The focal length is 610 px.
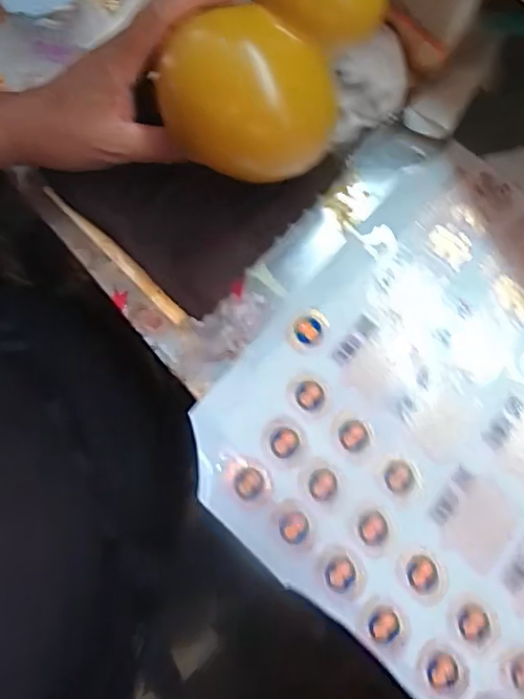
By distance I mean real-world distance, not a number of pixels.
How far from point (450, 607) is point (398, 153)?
0.274 metres

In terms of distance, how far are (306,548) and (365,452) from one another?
0.200 ft

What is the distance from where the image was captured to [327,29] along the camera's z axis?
29.3 centimetres

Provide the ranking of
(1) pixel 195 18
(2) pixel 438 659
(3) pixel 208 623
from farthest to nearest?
(3) pixel 208 623 → (2) pixel 438 659 → (1) pixel 195 18

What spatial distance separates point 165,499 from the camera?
16.95 inches

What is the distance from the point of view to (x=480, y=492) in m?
0.384

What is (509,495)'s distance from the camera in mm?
382

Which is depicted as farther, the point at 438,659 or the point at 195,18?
the point at 438,659

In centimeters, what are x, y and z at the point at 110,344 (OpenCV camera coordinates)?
(-11.2, -1.0, 48.1)

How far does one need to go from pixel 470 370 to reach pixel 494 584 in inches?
4.55

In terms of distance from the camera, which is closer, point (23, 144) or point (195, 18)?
point (195, 18)

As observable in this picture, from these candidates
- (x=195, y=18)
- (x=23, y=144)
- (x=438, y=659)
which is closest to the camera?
(x=195, y=18)

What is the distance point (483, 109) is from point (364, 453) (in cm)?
26.1

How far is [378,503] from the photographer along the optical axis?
1.260 feet

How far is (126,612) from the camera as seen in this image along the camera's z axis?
0.409 metres

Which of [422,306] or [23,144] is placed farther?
[422,306]

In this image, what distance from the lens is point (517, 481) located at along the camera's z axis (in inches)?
15.06

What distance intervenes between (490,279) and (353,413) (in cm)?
12.6

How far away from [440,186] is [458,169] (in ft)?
0.061

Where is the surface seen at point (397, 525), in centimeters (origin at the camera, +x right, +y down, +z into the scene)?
(7.9, 9.4, 38.3)

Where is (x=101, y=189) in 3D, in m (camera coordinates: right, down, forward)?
(-0.095, -0.098, 0.359)

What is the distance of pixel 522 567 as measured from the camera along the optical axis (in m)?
0.377

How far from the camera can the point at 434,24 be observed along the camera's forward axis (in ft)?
1.015
